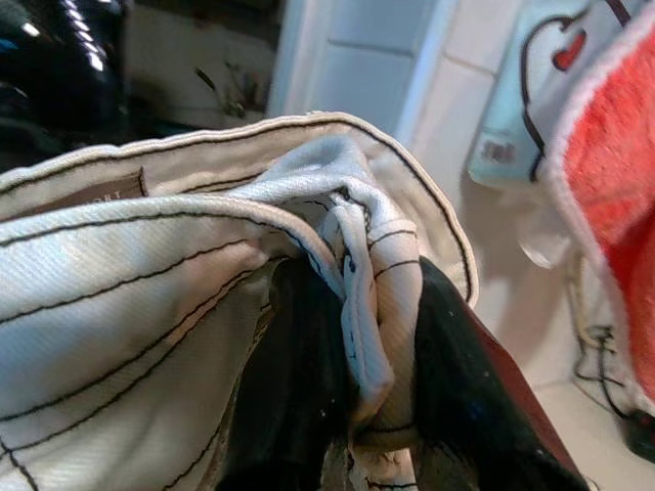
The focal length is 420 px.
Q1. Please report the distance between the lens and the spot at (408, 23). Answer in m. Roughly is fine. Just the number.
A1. 0.29

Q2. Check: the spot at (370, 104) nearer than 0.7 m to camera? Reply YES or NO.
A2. YES

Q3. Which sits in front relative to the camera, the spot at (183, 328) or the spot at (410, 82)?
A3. spot at (183, 328)

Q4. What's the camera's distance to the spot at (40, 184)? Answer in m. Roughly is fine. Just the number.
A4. 0.07

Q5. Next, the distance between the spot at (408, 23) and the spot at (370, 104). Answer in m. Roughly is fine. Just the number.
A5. 0.06

